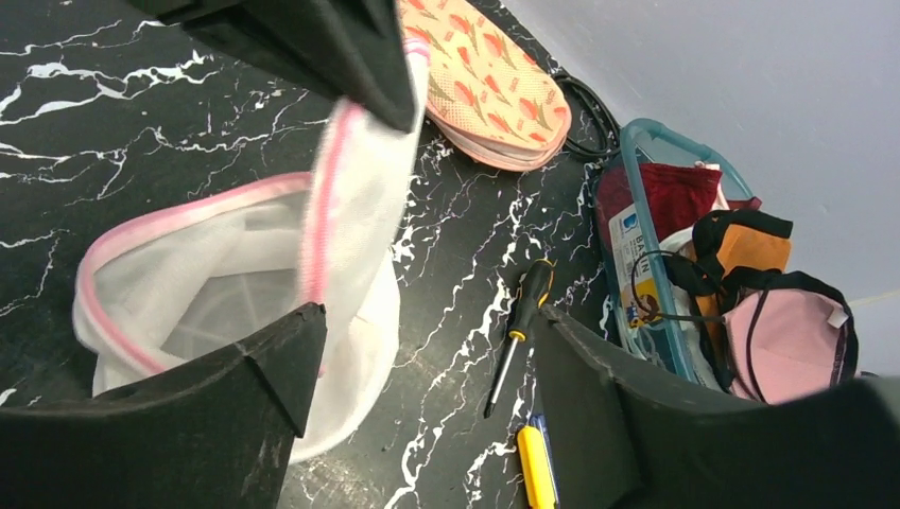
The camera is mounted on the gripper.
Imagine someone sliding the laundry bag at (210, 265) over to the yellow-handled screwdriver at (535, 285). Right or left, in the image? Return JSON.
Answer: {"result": "right"}
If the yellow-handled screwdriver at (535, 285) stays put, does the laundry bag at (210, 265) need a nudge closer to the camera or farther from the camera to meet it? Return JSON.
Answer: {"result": "farther"}
